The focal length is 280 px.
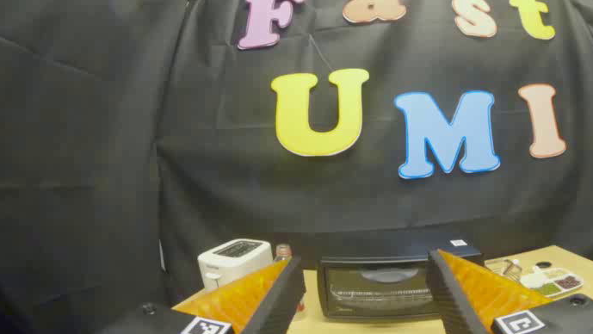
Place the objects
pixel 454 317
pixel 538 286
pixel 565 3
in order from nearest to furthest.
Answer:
pixel 454 317 < pixel 538 286 < pixel 565 3

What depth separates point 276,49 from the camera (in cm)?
98.4

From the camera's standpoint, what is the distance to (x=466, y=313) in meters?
0.075

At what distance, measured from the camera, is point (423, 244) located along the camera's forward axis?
61.6 centimetres

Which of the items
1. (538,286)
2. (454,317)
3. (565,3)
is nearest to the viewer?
(454,317)

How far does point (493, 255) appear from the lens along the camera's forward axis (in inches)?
30.82

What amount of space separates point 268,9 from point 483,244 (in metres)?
1.414

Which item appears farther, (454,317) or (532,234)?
(532,234)

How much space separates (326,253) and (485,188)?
2.043 ft

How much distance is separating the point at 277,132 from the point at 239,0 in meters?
0.800

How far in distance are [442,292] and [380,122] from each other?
0.838 metres

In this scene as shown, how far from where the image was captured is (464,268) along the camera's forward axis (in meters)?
0.114

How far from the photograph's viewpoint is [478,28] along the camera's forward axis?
78.0cm

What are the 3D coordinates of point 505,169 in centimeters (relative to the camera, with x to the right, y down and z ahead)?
(73.4, 3.1, 77.2)

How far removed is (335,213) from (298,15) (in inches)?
36.21

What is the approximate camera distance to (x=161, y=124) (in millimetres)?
1062

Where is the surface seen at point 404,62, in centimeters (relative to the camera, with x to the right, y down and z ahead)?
(38.0, -42.7, 86.3)

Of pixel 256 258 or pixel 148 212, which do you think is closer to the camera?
pixel 256 258

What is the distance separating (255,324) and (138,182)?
3.221ft

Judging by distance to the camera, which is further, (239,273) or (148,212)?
(148,212)

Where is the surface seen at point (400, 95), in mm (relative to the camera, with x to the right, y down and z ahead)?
(354, -276, 864)

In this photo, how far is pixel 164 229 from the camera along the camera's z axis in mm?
1016

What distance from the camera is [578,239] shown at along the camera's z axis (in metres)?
0.665
